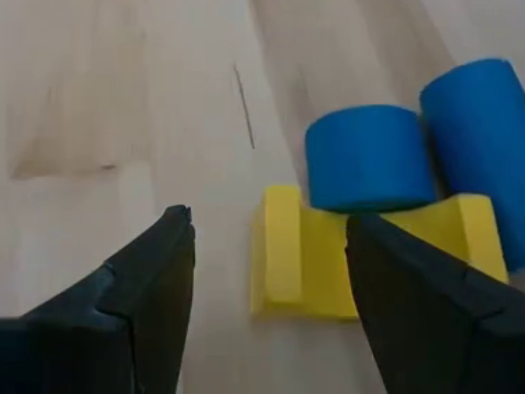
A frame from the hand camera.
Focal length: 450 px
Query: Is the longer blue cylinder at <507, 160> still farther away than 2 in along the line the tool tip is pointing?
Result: no
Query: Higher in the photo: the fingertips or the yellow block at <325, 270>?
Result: the fingertips
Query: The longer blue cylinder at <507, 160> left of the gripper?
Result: no
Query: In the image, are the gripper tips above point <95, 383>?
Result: yes
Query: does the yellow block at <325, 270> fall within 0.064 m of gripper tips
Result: yes
